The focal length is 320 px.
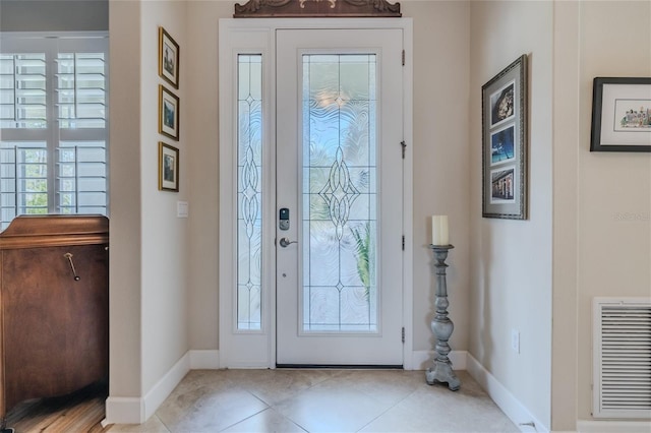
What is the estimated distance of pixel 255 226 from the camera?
2322 millimetres

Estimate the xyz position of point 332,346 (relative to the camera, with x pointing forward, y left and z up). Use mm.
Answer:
(2303, -48, -939)

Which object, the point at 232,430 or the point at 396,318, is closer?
the point at 232,430

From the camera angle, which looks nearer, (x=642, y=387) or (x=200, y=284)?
(x=642, y=387)

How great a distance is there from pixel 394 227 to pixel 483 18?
150 centimetres

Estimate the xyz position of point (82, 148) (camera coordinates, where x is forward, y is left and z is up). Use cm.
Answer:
(232, 177, 49)

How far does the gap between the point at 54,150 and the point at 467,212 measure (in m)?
3.05

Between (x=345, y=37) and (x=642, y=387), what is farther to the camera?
(x=345, y=37)

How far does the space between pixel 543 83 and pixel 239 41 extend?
1.94 metres

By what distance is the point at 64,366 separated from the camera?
173cm

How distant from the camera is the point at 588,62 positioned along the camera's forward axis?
5.01ft

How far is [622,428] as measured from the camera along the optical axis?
1529 mm

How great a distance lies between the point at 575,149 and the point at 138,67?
7.23 feet

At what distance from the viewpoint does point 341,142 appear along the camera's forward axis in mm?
2303

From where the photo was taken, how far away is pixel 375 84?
2297mm

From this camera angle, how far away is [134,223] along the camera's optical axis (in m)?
1.69

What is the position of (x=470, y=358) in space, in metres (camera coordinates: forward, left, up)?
(2.24, -1.02, -1.00)

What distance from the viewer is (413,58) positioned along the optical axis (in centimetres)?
229

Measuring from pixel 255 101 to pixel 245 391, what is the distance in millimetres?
1967

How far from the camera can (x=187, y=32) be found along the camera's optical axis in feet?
7.54

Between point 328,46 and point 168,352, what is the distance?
2.33 meters
